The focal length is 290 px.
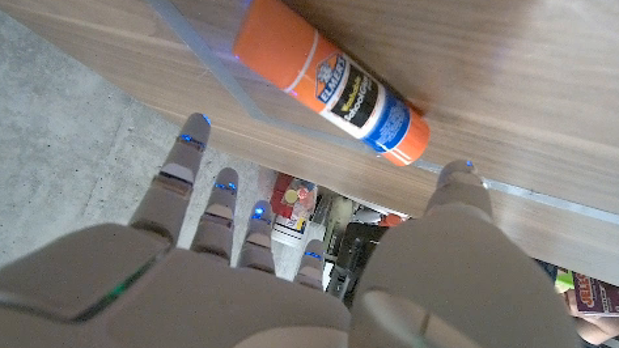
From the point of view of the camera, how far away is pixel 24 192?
33.3 cm

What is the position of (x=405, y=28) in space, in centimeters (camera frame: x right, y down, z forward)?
(3.6, -5.0, 11.2)

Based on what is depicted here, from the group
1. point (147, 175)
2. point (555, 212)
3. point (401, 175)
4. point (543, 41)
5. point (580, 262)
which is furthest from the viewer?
point (147, 175)

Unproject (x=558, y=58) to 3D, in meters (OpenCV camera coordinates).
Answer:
(0.082, -0.035, 0.097)

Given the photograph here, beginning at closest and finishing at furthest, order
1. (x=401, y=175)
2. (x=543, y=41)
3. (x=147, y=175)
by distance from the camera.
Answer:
(x=543, y=41), (x=401, y=175), (x=147, y=175)

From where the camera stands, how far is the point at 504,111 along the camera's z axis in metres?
0.134

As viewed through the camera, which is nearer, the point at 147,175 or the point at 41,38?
the point at 41,38

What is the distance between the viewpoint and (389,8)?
0.351 feet

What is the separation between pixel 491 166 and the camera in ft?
0.630

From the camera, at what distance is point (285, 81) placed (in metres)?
0.129

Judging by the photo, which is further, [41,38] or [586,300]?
[586,300]

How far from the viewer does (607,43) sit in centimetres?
8.6

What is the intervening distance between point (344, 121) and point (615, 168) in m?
0.134

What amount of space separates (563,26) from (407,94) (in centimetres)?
7.0

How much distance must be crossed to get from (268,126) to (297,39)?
0.624ft

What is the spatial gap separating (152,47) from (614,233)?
0.379 meters

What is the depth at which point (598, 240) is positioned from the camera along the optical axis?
0.798 ft

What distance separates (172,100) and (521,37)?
35.7 centimetres

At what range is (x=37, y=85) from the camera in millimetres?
326

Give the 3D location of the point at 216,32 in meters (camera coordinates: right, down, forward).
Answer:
(-0.052, -0.072, 0.171)

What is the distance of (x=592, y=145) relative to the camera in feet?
0.426

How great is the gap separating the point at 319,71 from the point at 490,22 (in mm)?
62

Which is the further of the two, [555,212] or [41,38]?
[41,38]
